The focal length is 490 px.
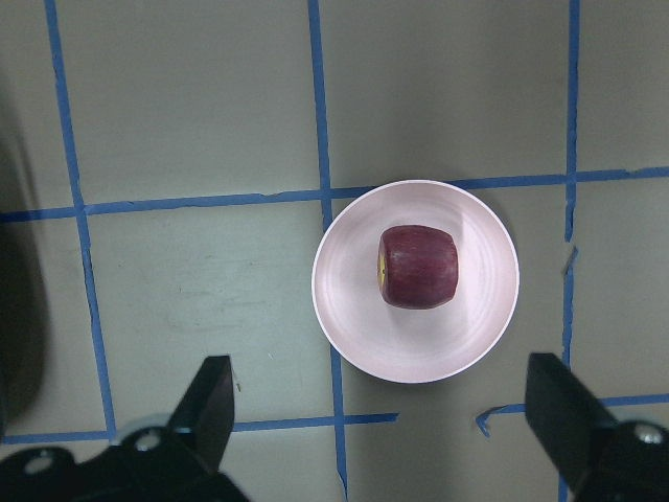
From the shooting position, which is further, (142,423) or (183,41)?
(142,423)

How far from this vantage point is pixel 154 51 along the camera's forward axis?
0.448 meters

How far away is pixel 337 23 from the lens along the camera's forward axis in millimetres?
447

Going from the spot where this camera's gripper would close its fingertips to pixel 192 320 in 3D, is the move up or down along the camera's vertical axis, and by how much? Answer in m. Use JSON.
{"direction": "down", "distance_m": 0.033}

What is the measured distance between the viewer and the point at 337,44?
0.450m

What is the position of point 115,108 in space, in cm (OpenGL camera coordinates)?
(-21.2, 13.1, -45.5)

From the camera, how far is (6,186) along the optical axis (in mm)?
464

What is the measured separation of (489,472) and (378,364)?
18.0 centimetres

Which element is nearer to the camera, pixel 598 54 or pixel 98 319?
pixel 598 54

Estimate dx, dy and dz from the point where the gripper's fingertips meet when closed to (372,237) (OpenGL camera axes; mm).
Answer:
(17, 49, -315)

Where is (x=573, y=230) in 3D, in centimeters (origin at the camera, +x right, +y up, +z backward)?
(22.7, 1.8, -48.3)

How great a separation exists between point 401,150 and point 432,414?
27.5 centimetres

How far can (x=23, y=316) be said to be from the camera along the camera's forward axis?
1.596 feet

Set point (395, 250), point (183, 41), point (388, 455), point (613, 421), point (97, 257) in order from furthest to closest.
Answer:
point (388, 455)
point (97, 257)
point (183, 41)
point (395, 250)
point (613, 421)

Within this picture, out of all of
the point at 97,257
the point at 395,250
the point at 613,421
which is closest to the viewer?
the point at 613,421

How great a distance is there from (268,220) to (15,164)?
24.4cm

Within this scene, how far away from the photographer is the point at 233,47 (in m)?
0.448

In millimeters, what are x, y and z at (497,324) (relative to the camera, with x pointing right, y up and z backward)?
(149, -73, -472)

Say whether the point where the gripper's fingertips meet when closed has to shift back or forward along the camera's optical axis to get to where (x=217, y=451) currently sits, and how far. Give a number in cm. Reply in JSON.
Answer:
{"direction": "back", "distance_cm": 3.0}

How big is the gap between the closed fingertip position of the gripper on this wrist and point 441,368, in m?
0.346

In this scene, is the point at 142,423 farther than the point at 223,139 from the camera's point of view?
Yes

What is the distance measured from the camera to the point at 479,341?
481 millimetres

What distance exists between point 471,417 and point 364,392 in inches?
4.62

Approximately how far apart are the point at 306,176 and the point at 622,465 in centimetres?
40.5

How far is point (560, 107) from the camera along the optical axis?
0.463m

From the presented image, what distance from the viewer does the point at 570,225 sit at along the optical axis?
482 mm

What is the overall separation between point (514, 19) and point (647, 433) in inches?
17.34
